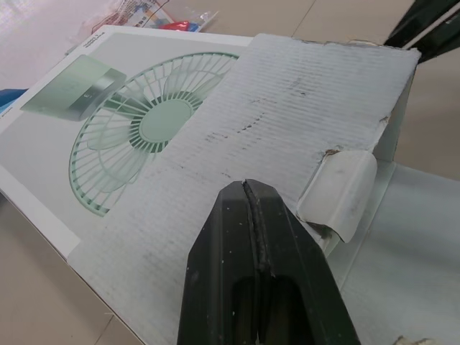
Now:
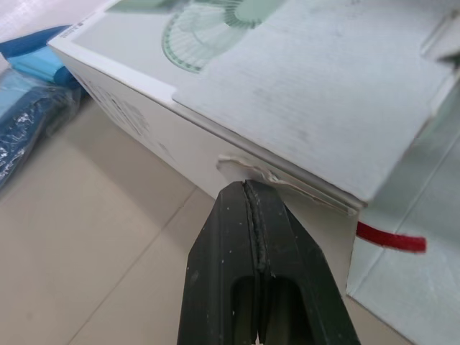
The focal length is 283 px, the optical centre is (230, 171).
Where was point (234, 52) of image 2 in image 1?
[130, 192]
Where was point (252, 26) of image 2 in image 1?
[153, 151]
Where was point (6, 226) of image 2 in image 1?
out of view
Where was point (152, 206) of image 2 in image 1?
[87, 310]
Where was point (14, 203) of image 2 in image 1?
out of view
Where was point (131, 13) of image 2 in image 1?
[44, 114]
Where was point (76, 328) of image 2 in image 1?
out of view
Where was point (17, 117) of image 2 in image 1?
out of view
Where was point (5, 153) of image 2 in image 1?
out of view
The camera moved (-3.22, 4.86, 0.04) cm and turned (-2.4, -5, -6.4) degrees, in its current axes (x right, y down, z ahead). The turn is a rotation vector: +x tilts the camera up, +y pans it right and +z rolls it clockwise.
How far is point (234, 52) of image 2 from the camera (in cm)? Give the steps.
In image 1: (130, 192)
Lens distortion: small
Without the rotation = (130, 192) rotated by (2.4, 5, 6.4) degrees = (156, 170)
Disparity in y = 170 - 52 = 118 px
Pixels from centre = 170 - 171 = -1 px
Depth = (focal length * move down - pixels from centre * move ahead) / disparity = (283 * 4.86 - (-1) * 0.04) / 118 = (1375.38 - (-0.04)) / 118 = 1375.42 / 118 = 11.7 cm
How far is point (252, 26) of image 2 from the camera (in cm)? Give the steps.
In image 1: (153, 151)
Lens distortion: small
Without the rotation = (153, 151) rotated by (2.4, 5, 6.4) degrees = (182, 133)
Disparity in y = 133 - 26 = 107 px
Pixels from centre = 133 - 171 = -38 px
Depth = (focal length * move down - pixels from centre * move ahead) / disparity = (283 * 4.86 - (-38) * 0.04) / 107 = (1375.38 - (-1.52)) / 107 = 1376.9 / 107 = 12.9 cm
